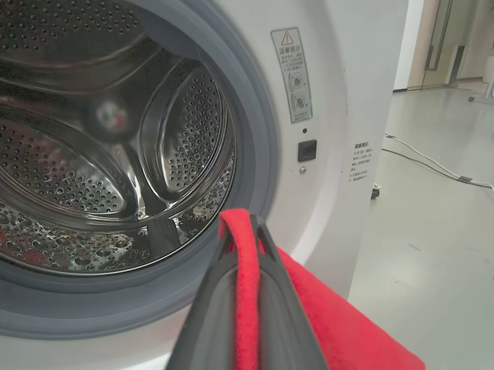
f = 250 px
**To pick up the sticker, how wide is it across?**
2.1 cm.

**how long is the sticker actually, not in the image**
7.2 cm.

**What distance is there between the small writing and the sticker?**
12.2 cm.

